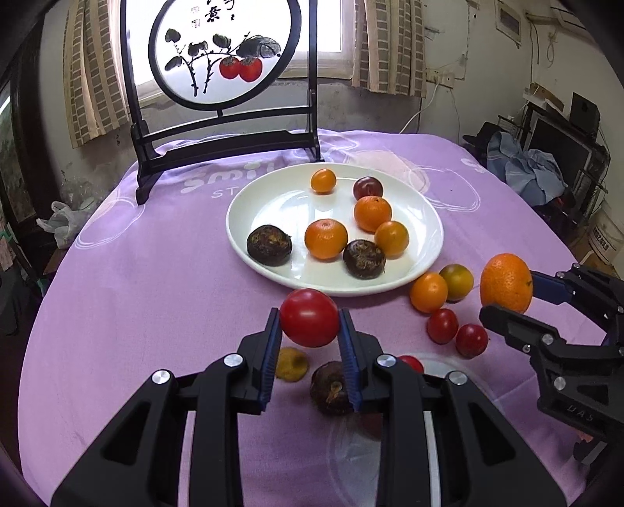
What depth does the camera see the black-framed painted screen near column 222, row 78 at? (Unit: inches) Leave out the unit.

12.1

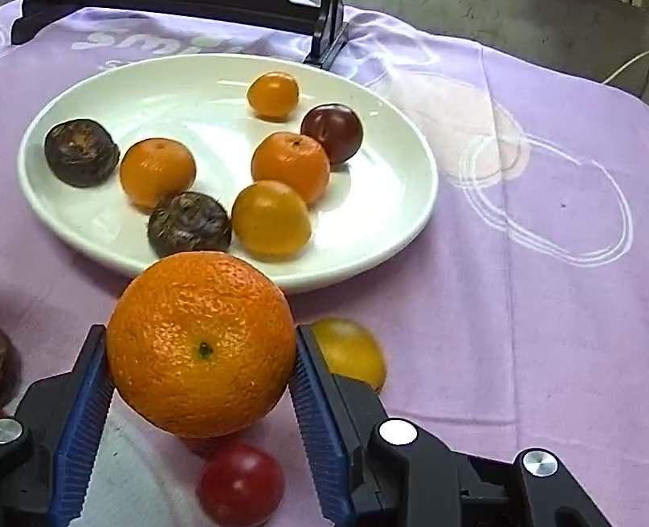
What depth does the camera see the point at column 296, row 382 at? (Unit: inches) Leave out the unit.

4.4

